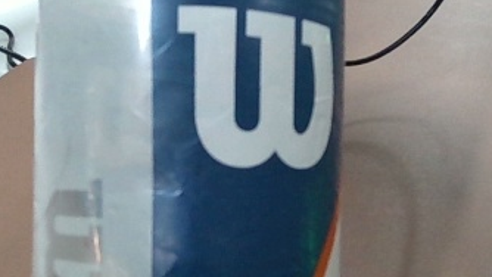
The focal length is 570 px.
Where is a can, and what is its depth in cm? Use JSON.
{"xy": [189, 71], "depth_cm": 10.4}
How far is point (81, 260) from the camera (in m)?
0.106
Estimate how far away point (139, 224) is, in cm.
10.3
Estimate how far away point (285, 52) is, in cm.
11.1
